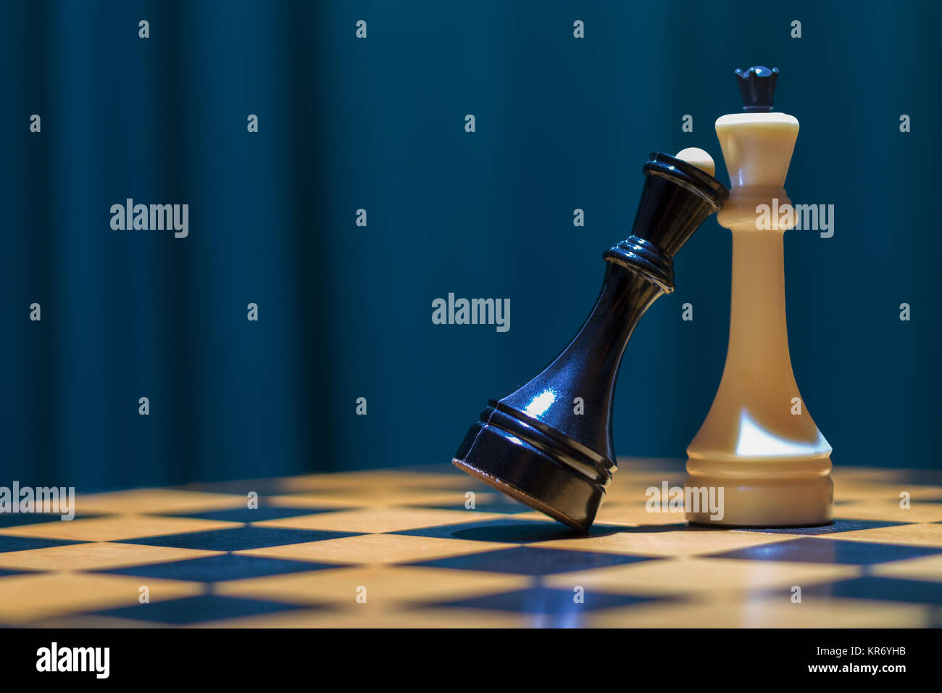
the cream colored plastic piece seen at (x=757, y=354) measured length: 90 mm
